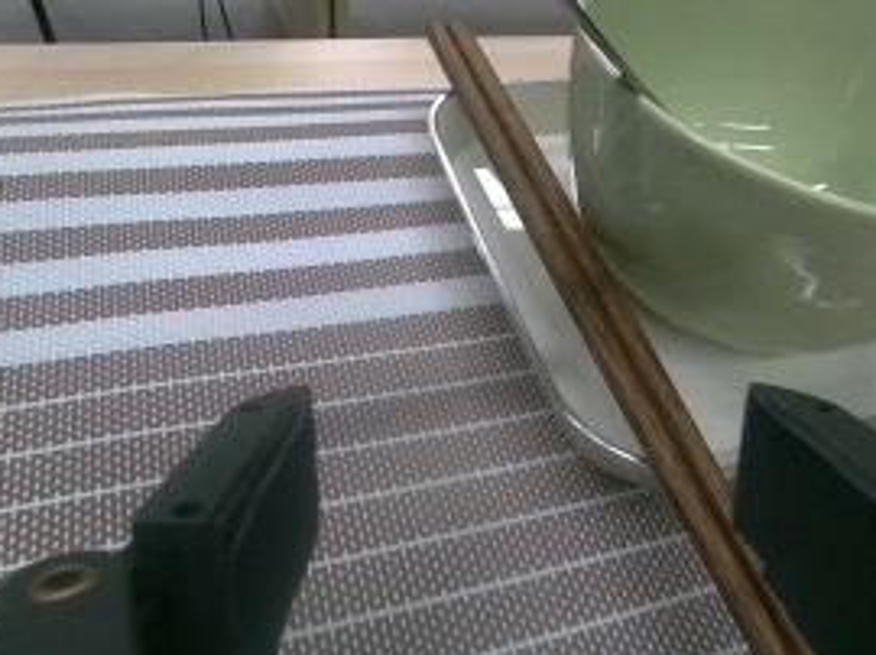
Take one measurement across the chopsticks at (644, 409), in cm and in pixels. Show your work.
Actual span ≈ 1.2 cm
Edges: (627, 419), (676, 393)
Span in pixels = √((676 − 627)² + (419 − 393)²) = 55 px
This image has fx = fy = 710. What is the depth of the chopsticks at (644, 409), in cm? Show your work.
Depth = focal length × actual span ÷ span in pixels = 710 × 1.2 ÷ 55 = 15.5 cm
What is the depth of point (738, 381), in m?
0.180
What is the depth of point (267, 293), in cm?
18.3
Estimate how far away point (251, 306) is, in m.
0.180
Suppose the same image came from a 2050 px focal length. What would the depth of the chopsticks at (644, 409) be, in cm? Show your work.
Depth = focal length × actual span ÷ span in pixels = 2050 × 1.2 ÷ 55 = 44.7 cm
